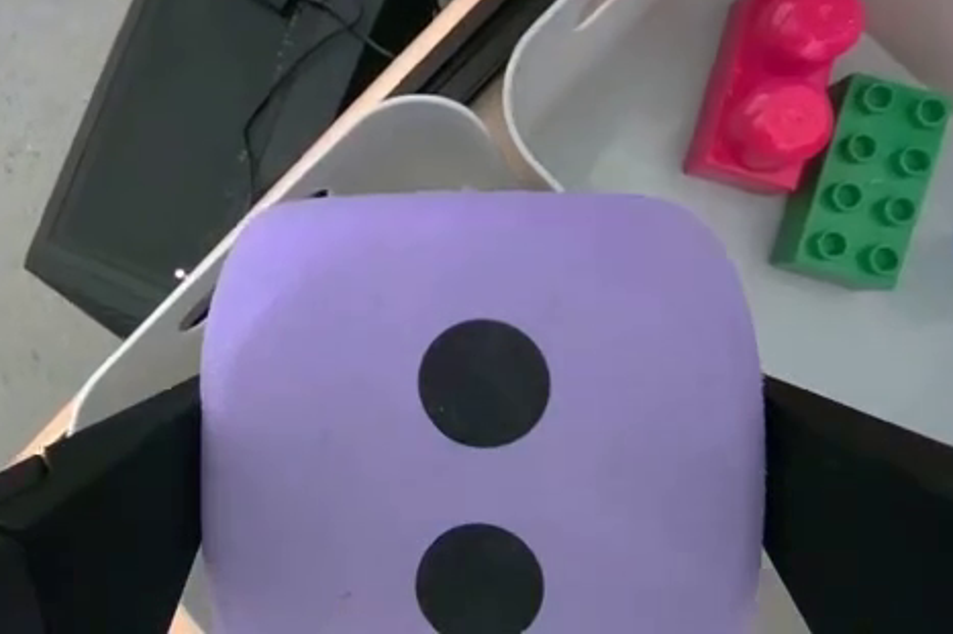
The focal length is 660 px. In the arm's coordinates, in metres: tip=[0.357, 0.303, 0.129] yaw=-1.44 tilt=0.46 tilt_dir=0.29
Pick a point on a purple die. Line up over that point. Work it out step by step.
Purple die: pixel (482, 410)
Spot straight below the gripper: (466, 388)
Gap right in the image ≈ 0.002 m
Gap up in the image ≈ -0.001 m
Image right, in the arm's axes = (cos(yaw), sin(yaw)) = (cos(-1.44), sin(-1.44)) = (0.130, -0.991)
Image up, in the arm's axes = (-sin(yaw), cos(yaw)) = (0.991, 0.130)
Move = gap right · image right + gap up · image up = 0.002 · (0.130, -0.991) + (-0.001) · (0.991, 0.130) = (-0.001, -0.002) m
Target = tip + move = (0.357, 0.303) + (-0.001, -0.002) = (0.356, 0.301) m
Distance to move = √((-0.001)² + (-0.002)²) = 0.002 m
Already lined up (within 0.02 m)? 0.002 < 0.02, so yes
